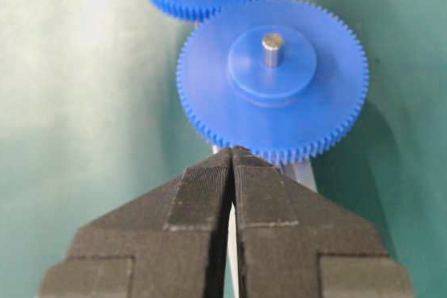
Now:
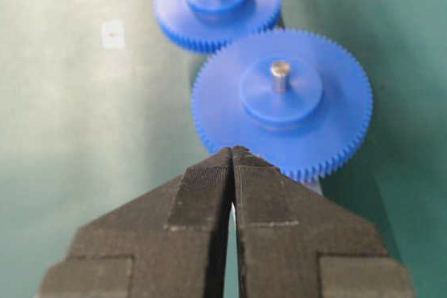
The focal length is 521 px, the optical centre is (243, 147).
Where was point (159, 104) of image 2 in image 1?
[143, 74]
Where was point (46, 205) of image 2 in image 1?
[22, 180]
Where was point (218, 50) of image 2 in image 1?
[206, 18]
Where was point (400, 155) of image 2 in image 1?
[394, 133]
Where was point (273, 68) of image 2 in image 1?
[265, 41]
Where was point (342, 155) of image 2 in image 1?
[335, 135]
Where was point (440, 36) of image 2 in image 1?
[439, 7]
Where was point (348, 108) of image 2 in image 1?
[343, 84]
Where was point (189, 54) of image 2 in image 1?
[175, 22]
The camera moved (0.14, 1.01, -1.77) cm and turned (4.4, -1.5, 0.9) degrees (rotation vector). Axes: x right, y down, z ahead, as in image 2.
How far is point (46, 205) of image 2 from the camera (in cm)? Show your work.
Same point in image 1: (22, 180)
Lens distortion: small
Without the rotation = (22, 180) rotated by (-4.4, 1.5, -0.9) degrees = (37, 223)
Shift in y = 223 - 205 = 18 px
Pixels from centre = 223 - 147 = 76 px
Depth = (focal length * move down - pixels from centre * move ahead) / shift = (521 * 1.01 - 76 * (-1.77)) / 18 = (526.21 - (-134.52)) / 18 = 660.73 / 18 = 36.7 cm
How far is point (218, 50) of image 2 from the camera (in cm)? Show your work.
Same point in image 1: (206, 18)
Lens distortion: small
Without the rotation = (206, 18) rotated by (-4.4, 1.5, -0.9) degrees = (218, 60)
Shift in y = 60 - 50 = 10 px
Pixels from centre = 60 - 147 = -87 px
Depth = (focal length * move down - pixels from centre * move ahead) / shift = (521 * 1.01 - (-87) * (-1.77)) / 10 = (526.21 - 153.99) / 10 = 372.22 / 10 = 37.2 cm
